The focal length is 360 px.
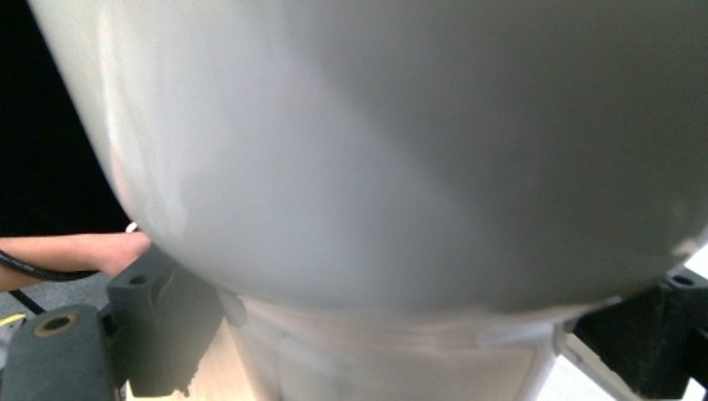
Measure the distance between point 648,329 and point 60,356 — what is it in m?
0.102

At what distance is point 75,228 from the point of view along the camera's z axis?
136.3cm

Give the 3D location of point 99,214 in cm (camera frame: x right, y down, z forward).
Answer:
(-96.7, 5.6, 137.3)

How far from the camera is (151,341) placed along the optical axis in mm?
69

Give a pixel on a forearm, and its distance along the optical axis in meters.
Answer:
(74, 251), 0.407 meters

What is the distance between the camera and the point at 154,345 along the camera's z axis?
69 millimetres

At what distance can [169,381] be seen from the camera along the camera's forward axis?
0.073 metres

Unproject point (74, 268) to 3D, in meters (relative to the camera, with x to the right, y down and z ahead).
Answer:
(-0.320, 0.078, 0.413)

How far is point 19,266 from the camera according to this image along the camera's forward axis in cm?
38.6

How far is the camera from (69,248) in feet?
1.334

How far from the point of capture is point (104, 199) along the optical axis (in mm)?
1351

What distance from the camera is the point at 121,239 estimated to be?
1.369ft

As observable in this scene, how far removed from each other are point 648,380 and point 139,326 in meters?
0.097

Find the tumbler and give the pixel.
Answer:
[401, 151]
